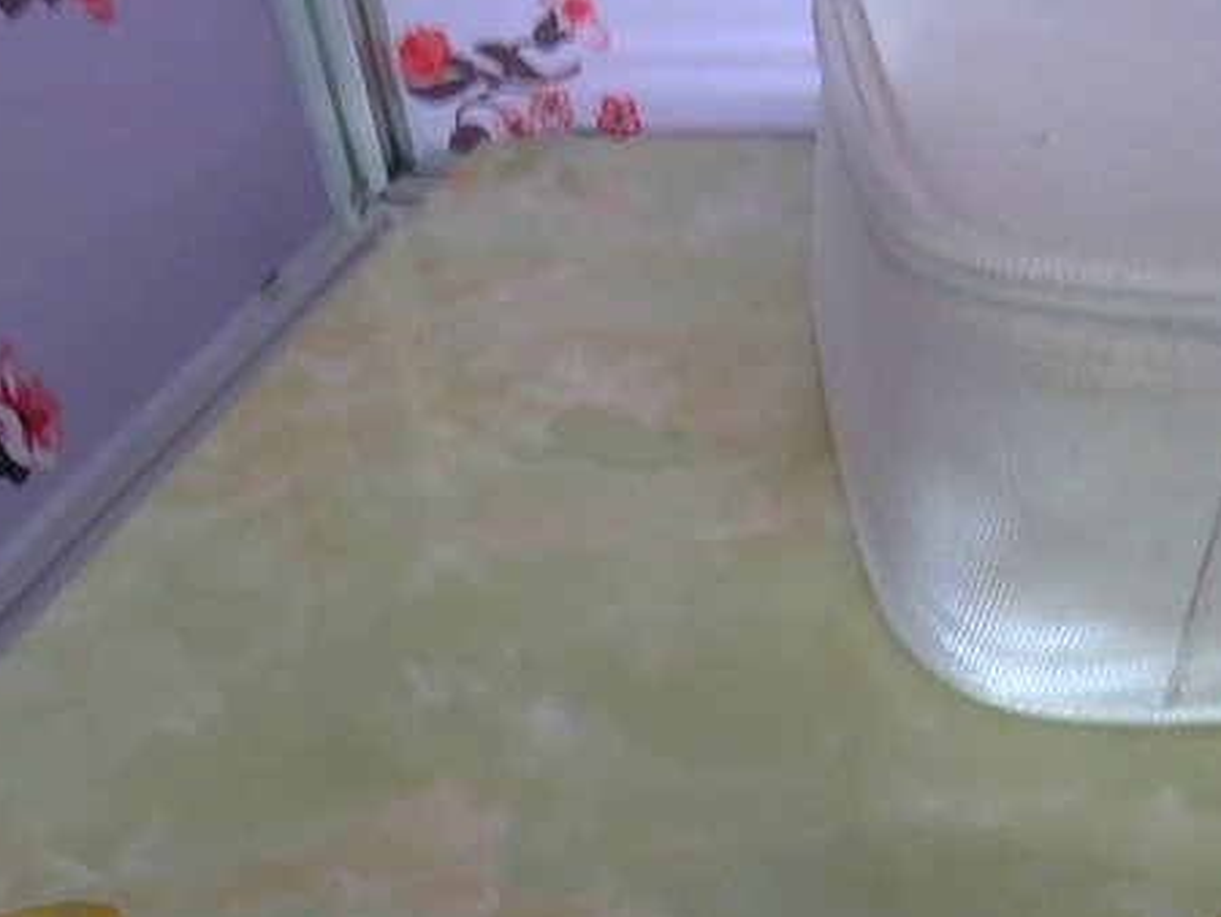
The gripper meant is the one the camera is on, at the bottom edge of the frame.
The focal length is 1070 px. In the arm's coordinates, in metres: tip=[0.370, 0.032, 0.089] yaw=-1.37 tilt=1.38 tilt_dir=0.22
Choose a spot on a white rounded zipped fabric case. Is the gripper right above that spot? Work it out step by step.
White rounded zipped fabric case: at (1195, 348)
Where the gripper would land: below the image
Gap right in the image ≈ 0.074 m
Gap up in the image ≈ 0.081 m
Image right, in the arm's axes = (cos(yaw), sin(yaw)) = (cos(-1.37), sin(-1.37)) = (0.199, -0.980)
Image up, in the arm's axes = (-sin(yaw), cos(yaw)) = (0.980, 0.199)
Move = gap right × image right + gap up × image up = 0.074 × (0.199, -0.980) + 0.081 × (0.980, 0.199) = (0.094, -0.056) m
Target = tip + move = (0.370, 0.032) + (0.094, -0.056) = (0.464, -0.024) m
Length of the move = √(0.094² + (-0.056)²) = 0.109 m
Lined up (within 0.02 m)? 0.109 ≥ 0.02, so no
